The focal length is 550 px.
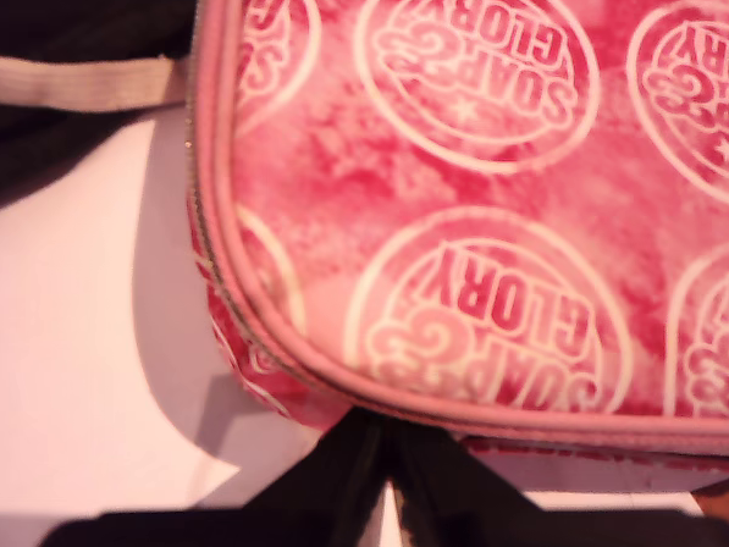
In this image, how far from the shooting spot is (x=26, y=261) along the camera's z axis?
17.6cm

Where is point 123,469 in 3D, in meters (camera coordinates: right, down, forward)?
(-0.071, 0.058, 0.164)

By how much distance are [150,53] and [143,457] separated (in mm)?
130

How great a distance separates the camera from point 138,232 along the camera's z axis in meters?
0.19

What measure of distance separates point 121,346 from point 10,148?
2.85 inches

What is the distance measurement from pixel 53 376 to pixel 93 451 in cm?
2.5

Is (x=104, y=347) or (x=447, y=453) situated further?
(x=104, y=347)

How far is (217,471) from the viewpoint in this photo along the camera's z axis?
168 mm

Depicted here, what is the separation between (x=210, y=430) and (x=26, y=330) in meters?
0.06

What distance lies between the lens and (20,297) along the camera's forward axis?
171 millimetres

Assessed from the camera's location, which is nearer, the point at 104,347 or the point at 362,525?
the point at 362,525

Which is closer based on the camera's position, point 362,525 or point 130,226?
point 362,525

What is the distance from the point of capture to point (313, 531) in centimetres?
6.2

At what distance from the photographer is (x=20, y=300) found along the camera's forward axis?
0.561 ft

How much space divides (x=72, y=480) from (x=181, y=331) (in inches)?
2.03

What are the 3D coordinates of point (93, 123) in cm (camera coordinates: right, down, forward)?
(-9.1, -5.0, 18.9)

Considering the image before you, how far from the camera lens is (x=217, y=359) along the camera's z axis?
0.18 metres

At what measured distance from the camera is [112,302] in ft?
0.58

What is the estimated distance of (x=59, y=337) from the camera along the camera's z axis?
17.0 cm

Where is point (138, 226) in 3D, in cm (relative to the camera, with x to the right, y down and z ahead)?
(-7.6, -1.6, 18.7)
